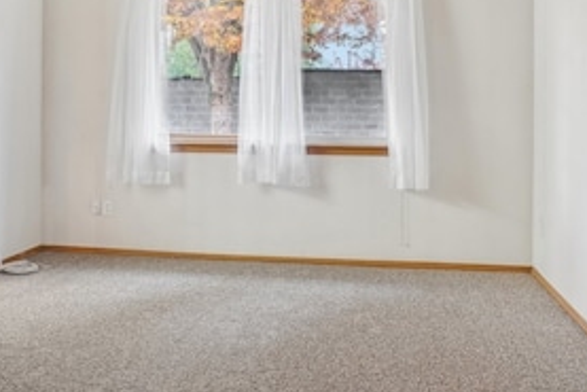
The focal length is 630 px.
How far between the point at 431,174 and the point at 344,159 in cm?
60

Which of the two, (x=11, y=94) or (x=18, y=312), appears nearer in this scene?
(x=18, y=312)

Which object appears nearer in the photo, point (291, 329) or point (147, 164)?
point (291, 329)

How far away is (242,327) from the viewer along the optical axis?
3.20 m

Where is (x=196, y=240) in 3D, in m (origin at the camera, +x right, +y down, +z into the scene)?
(-0.72, 0.31, 4.63)

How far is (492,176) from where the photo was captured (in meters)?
4.32

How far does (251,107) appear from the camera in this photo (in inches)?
171

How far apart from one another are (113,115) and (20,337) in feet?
6.36

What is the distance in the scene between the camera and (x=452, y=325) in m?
3.29

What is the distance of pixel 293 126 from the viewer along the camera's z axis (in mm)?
4310

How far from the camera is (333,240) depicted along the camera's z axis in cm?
451

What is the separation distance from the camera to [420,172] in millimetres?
4227

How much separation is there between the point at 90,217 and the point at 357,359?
8.80 ft

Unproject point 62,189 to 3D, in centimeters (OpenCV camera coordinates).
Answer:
(-175, -6, 472)

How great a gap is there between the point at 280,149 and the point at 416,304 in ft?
4.57

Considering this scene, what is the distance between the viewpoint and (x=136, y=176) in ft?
14.7

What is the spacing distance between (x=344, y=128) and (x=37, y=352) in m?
2.53

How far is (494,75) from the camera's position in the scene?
4.25 meters

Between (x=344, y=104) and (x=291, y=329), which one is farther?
(x=344, y=104)

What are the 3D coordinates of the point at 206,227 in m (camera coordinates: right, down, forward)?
(-0.64, 0.22, 4.61)

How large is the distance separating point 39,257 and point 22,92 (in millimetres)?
1192
